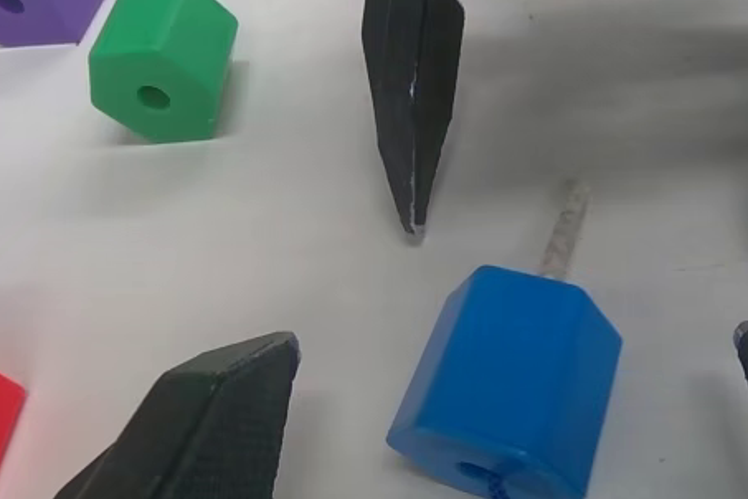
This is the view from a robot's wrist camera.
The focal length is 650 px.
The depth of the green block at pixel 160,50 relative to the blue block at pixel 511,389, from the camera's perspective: farther.
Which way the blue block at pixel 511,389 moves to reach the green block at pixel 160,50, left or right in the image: left.
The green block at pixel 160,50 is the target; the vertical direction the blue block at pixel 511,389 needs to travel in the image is up.
